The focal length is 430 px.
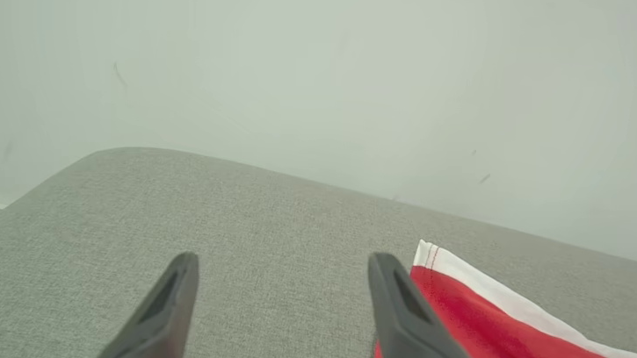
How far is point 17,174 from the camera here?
680 millimetres

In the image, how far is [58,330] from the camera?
8.71 inches

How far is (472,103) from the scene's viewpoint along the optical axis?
1.997 ft

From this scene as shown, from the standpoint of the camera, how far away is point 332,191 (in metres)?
0.46

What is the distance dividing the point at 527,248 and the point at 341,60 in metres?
0.33

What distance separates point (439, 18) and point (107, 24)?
0.45 meters

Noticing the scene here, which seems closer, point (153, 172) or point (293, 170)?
point (153, 172)

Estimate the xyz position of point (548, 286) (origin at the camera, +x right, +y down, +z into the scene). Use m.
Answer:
(0.193, 0.091, 0.370)

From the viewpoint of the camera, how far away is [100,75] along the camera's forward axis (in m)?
0.61

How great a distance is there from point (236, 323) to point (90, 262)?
0.374ft

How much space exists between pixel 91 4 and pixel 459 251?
565mm

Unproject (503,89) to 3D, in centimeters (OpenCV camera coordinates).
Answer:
(24.1, -11.8, 60.0)

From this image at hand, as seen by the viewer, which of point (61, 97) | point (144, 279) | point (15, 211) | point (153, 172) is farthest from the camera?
point (61, 97)

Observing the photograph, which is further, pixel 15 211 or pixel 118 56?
pixel 118 56

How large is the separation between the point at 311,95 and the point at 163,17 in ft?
0.74

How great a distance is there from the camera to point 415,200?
0.67m

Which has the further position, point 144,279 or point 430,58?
point 430,58

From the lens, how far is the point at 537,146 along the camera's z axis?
24.69 inches

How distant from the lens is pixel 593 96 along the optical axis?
59.8 cm

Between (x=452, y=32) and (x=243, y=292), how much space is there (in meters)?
0.45

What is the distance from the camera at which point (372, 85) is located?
0.60 meters

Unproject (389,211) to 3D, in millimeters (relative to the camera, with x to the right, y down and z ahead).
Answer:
(70, 34, 440)

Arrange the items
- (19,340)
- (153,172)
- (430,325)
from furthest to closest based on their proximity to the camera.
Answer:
1. (153,172)
2. (19,340)
3. (430,325)
